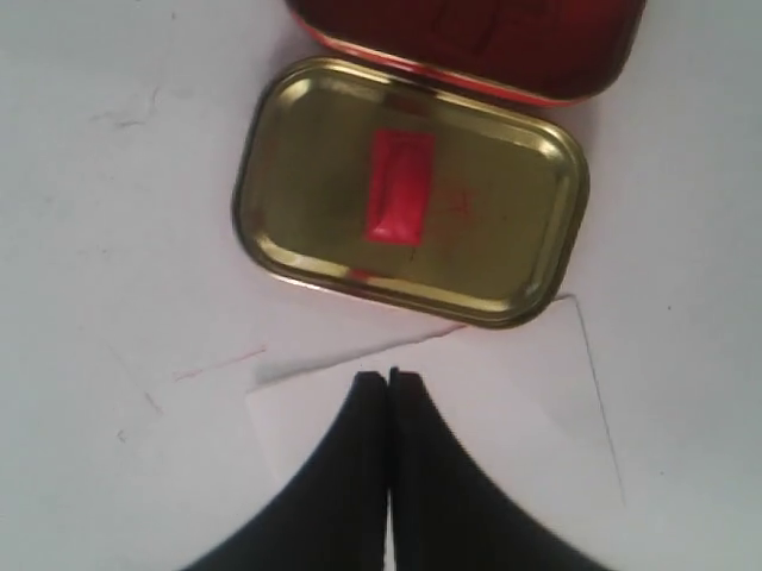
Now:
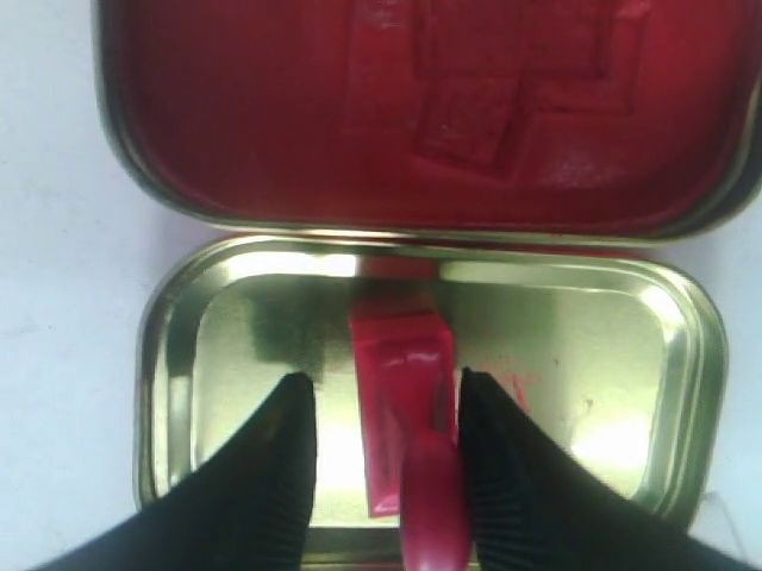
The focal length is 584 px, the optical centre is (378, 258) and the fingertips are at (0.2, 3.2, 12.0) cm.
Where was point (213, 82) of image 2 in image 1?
out of view
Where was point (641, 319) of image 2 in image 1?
[543, 166]
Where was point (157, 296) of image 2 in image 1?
[269, 87]
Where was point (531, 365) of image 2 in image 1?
[475, 185]
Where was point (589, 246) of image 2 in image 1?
[521, 96]
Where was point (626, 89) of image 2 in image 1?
[554, 16]
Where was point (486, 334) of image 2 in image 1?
[452, 160]
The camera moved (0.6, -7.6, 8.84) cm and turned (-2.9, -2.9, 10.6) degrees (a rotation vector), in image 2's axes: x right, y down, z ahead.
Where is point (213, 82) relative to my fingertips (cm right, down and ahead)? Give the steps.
In image 1: out of view, so can't triangulate
Estimated depth ≈ 12.1 cm
Right of the camera = (x - centre x) · depth / focal length = (213 - 378) · 12.1 / 584 = -3.4 cm
Down from the camera = (y - centre y) · depth / focal length = (82 - 258) · 12.1 / 584 = -3.6 cm
Offset = (right, down, depth) - fingertips = (-3.4, -3.6, 12.1) - (0.2, 3.2, 12.0) = (-3.6, -6.8, 0.1) cm
Between the fingers? no
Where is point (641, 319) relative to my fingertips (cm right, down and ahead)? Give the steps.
In image 1: (543, 166)
Lens distortion: small
Without the rotation = (543, 166) rotated by (2.9, 2.9, -10.6) degrees = (554, 102)
Disparity in y = 102 - 319 = -217 px
Pixels from centre = 102 - 258 = -156 px
Depth = (focal length · move down - pixels from centre · move ahead) / disparity = (584 · (-7.6) - (-156) · 8.84) / (-217) = (-4438.4 - (-1379.04)) / (-217) = -3059.36 / (-217) = 14.1 cm
Right of the camera = (x - centre x) · depth / focal length = (641 - 378) · 14.1 / 584 = 6.3 cm
Down from the camera = (y - centre y) · depth / focal length = (319 - 258) · 14.1 / 584 = 1.5 cm
Offset = (right, down, depth) - fingertips = (6.3, 1.5, 14.1) - (0.2, 3.2, 12.0) = (6.1, -1.7, 2.1) cm
Between the fingers? no
